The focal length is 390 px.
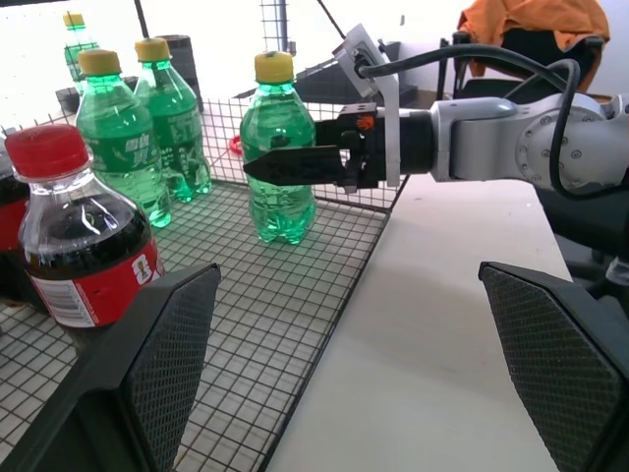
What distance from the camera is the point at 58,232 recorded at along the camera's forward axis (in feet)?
0.576

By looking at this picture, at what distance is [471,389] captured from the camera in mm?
233

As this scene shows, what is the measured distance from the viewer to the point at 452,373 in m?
0.243

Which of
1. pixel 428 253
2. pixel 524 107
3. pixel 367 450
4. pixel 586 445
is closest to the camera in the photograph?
pixel 586 445

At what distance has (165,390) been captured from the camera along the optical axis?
0.069 metres

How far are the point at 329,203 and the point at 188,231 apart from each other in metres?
0.148

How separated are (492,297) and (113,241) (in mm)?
166

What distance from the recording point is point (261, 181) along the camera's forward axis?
0.976 ft

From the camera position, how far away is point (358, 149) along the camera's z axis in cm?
27.9

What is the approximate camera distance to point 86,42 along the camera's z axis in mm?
649

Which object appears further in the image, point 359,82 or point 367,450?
point 359,82

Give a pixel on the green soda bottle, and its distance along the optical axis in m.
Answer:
[278, 147], 0.283 m

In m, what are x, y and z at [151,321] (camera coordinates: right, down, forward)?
(-0.028, 0.015, 0.068)

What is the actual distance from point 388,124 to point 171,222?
0.789ft

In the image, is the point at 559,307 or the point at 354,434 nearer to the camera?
the point at 559,307

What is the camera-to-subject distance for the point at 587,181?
0.248 metres

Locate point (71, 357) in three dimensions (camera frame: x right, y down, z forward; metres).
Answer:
(-0.162, 0.080, 0.256)

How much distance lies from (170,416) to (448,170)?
26.2 centimetres
